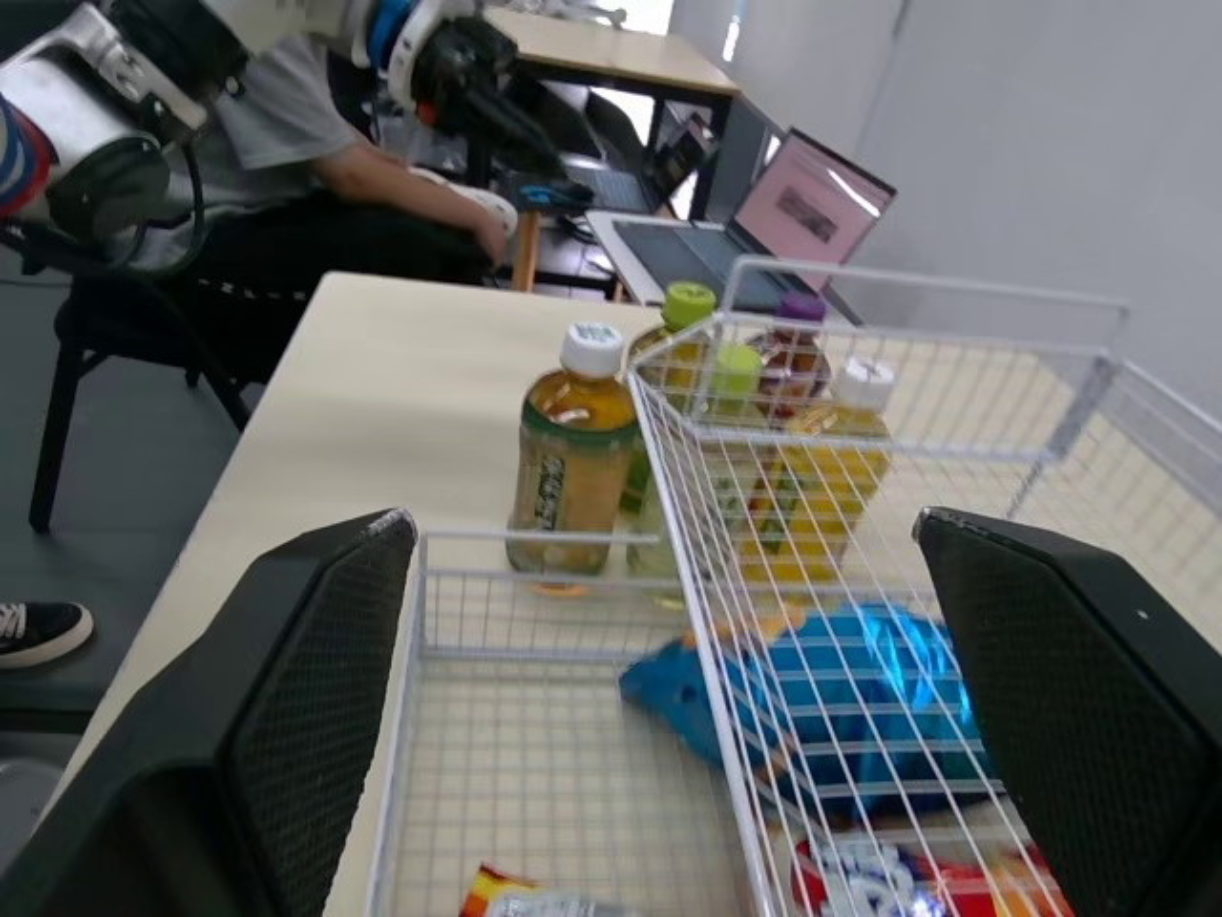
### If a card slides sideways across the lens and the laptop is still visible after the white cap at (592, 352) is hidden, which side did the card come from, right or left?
left

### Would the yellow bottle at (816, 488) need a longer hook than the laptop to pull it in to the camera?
no

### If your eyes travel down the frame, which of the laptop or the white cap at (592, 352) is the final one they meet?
the white cap

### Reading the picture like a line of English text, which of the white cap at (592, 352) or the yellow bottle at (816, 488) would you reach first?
the white cap

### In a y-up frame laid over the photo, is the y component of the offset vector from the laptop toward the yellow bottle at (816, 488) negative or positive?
negative

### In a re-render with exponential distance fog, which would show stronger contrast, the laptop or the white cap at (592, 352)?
the white cap

